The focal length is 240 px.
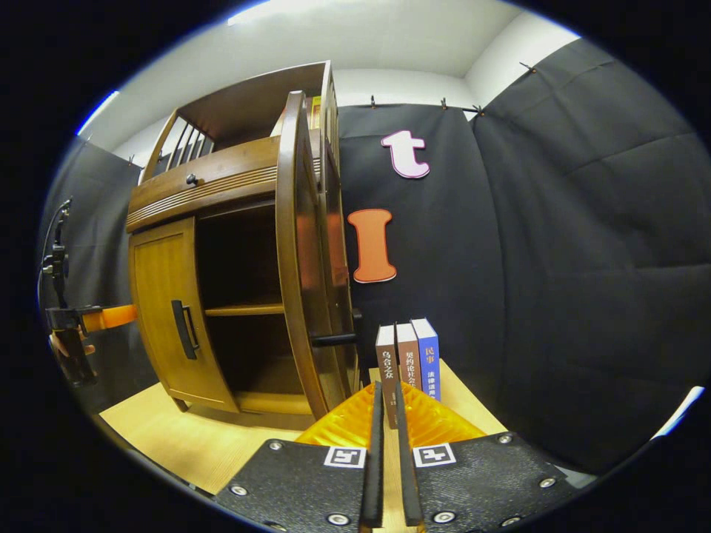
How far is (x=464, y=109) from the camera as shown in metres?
0.93

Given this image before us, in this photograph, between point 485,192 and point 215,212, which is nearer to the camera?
point 215,212

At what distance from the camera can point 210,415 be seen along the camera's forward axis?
50.9cm

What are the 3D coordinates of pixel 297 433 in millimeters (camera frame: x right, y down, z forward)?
(-176, 513, 481)

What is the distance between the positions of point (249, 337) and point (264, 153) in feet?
2.53

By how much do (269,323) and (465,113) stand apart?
151.6 centimetres

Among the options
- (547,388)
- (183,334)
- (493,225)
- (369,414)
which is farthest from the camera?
(493,225)

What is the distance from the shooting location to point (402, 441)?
0.221 ft

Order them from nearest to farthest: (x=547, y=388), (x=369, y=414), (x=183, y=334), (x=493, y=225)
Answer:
1. (x=369, y=414)
2. (x=183, y=334)
3. (x=547, y=388)
4. (x=493, y=225)

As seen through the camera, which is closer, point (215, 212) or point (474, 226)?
point (215, 212)

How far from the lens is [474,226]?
2.989 ft

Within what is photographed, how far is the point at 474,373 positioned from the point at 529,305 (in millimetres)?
452

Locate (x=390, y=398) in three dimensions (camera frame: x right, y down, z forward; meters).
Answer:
(0.072, 0.338, 0.453)

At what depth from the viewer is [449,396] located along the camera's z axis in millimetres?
566

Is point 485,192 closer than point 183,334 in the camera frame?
No

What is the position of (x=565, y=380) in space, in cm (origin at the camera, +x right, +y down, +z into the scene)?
(75.5, 47.5, 50.5)

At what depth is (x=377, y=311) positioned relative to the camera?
3.109 ft

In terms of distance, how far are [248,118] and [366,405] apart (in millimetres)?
1037

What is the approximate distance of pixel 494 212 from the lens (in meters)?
0.90

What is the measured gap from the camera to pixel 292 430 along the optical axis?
1.624 feet

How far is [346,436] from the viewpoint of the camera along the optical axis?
75 mm

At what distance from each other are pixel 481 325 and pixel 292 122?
1057 mm

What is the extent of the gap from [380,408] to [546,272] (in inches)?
35.25
